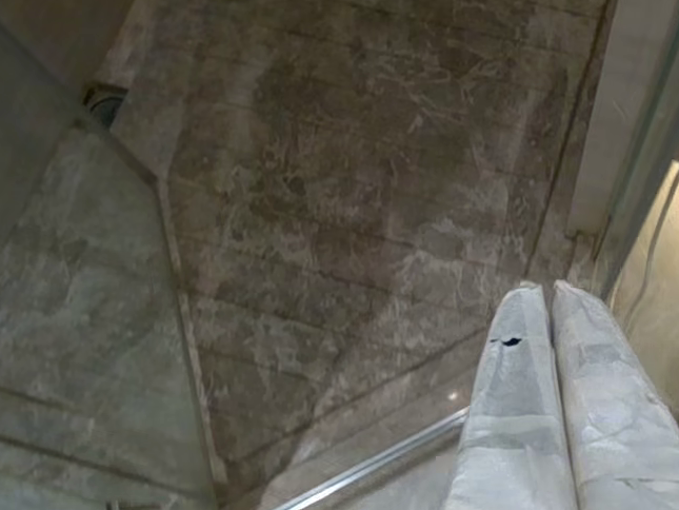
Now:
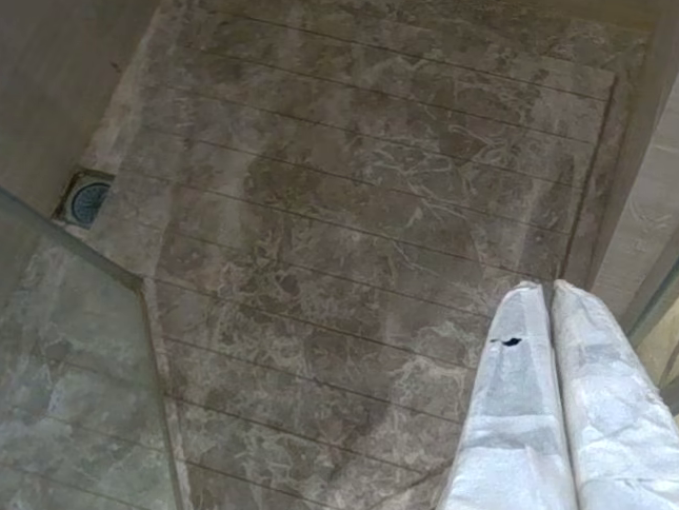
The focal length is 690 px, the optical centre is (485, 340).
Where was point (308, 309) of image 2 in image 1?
[314, 208]
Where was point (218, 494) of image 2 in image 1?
[227, 377]
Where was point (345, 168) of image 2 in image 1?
[349, 80]
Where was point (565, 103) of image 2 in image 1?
[559, 20]
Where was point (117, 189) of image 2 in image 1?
[131, 100]
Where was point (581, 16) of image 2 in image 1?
out of view
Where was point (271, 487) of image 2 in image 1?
[278, 370]
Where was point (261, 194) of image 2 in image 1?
[269, 104]
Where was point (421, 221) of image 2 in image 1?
[421, 128]
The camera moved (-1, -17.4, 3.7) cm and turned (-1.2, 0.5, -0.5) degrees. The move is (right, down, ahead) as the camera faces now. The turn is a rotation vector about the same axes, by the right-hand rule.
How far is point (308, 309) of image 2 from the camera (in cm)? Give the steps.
Match in image 1: (314, 208)
Lens distortion: small
Without the rotation = (314, 208) rotated by (1.2, -0.5, 0.5) degrees = (308, 191)
Parallax in y = 191 − 309 = -118 px
Pixels from centre = 191 − 340 = -149 px
Depth = (focal length × move down − pixels from centre × move ahead) ÷ parallax = (690 × (-17.4) − (-149) × 3.7) ÷ (-118) = (-12006 − (-551.3)) ÷ (-118) = -11454.7 ÷ (-118) = 97.1 cm
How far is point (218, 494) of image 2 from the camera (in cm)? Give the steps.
Match in image 1: (227, 377)
Lens distortion: small
Without the rotation = (227, 377) rotated by (1.2, -0.5, 0.5) degrees = (220, 360)
Parallax in y = 360 − 494 = -134 px
Pixels from centre = 360 − 340 = 20 px
Depth = (focal length × move down − pixels from centre × move ahead) ÷ parallax = (690 × (-17.4) − 20 × 3.7) ÷ (-134) = (-12006 − 74) ÷ (-134) = -12080 ÷ (-134) = 90.1 cm
